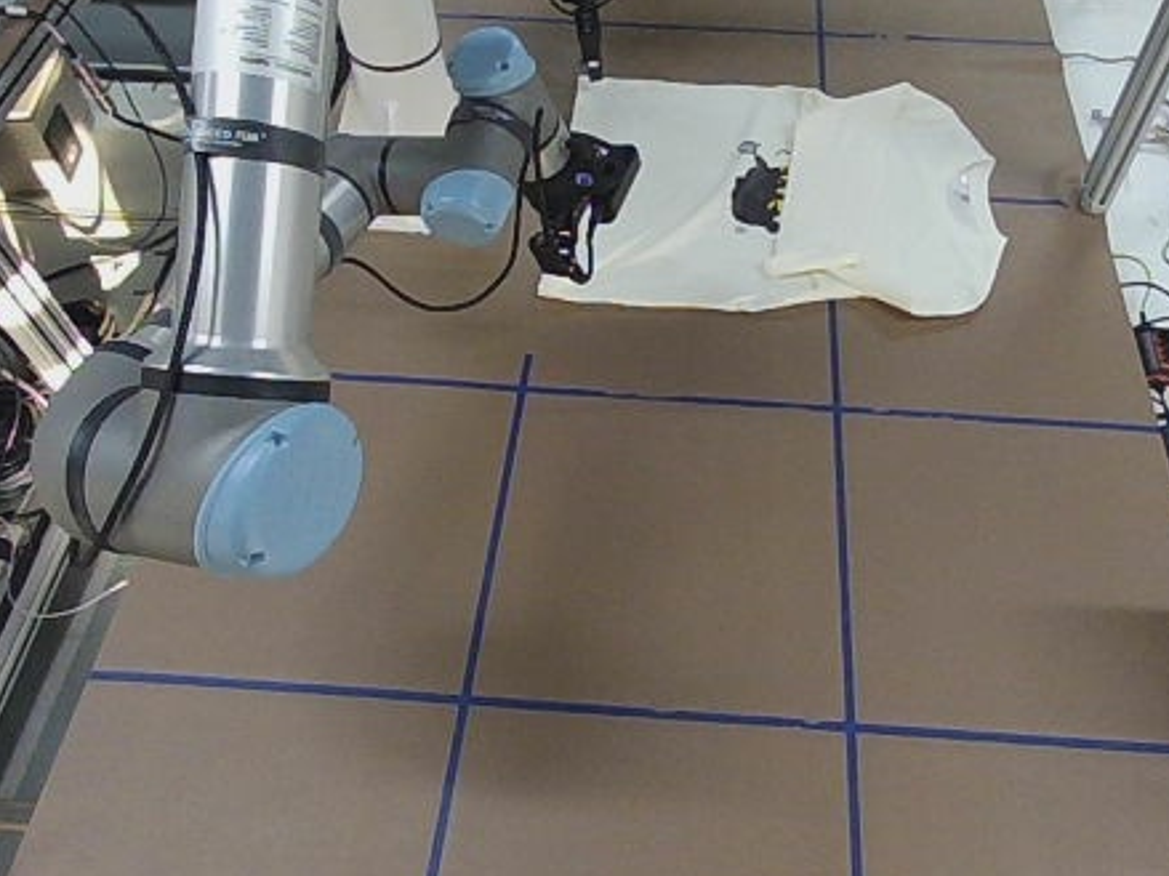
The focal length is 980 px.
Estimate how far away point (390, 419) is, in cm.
121.8
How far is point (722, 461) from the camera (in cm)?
118.5
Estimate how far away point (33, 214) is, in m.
2.451
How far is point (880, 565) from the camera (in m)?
1.107
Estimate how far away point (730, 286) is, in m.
1.345
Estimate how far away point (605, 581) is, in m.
1.095
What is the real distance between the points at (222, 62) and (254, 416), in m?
0.218
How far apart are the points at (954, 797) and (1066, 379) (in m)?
0.569
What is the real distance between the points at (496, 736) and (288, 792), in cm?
20.6
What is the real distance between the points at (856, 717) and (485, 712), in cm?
37.9
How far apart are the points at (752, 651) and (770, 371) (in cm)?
38.1
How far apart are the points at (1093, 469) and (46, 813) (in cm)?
118.4
